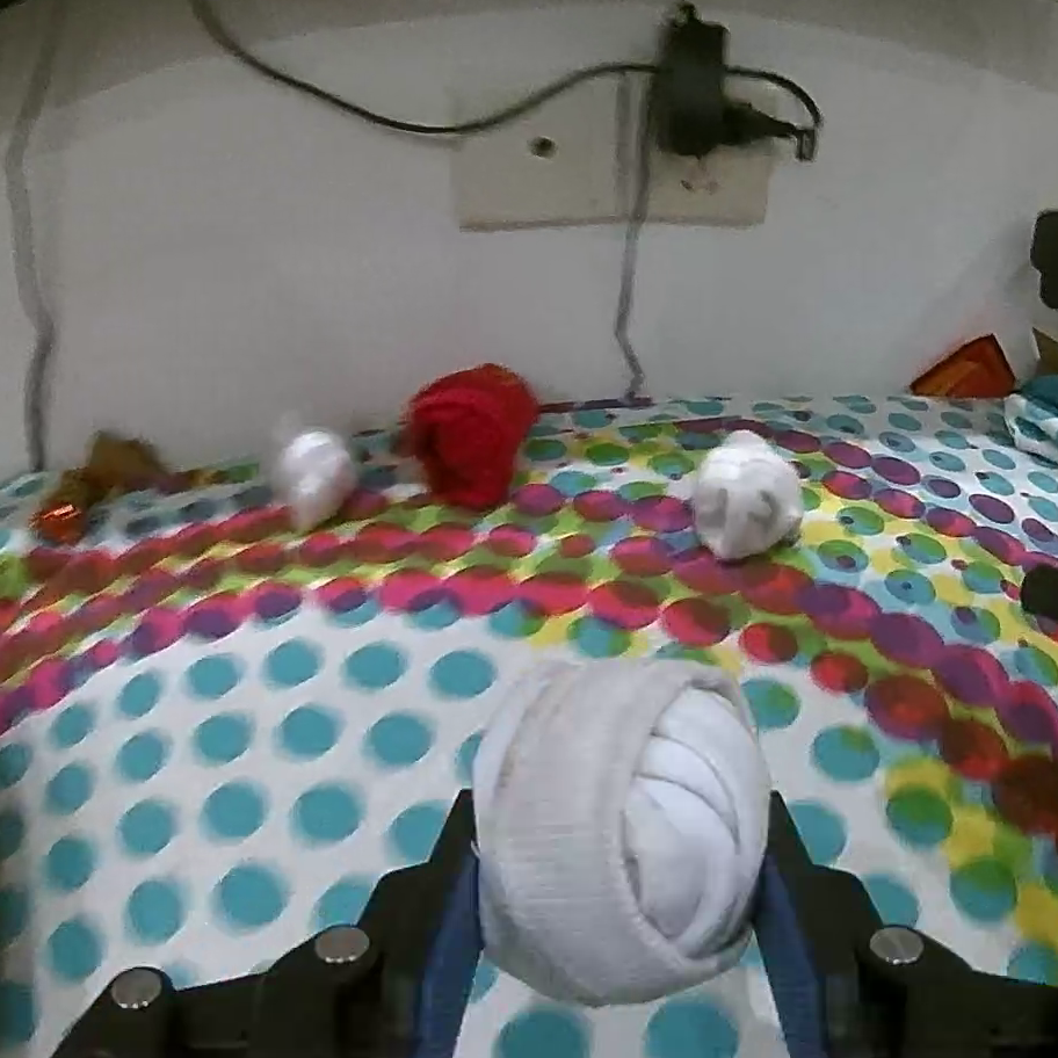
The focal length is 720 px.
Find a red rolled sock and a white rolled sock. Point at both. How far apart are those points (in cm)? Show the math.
Red rolled sock: at (470, 432), depth ≈ 31.6 cm
White rolled sock: at (618, 832), depth ≈ 9.2 cm
Gap across the image ≈ 13.2 cm
Depth gap = 31.6 - 9.2 = 22.4 cm
Distance = sqrt(gap across the image^2 + depth gap^2) = sqrt(13.2^2 + 22.4^2) = 26.0 cm
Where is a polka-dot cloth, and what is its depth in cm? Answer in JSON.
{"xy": [259, 745], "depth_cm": 22.7}
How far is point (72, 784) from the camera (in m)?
0.205
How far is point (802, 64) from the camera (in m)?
0.300
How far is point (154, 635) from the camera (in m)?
0.265
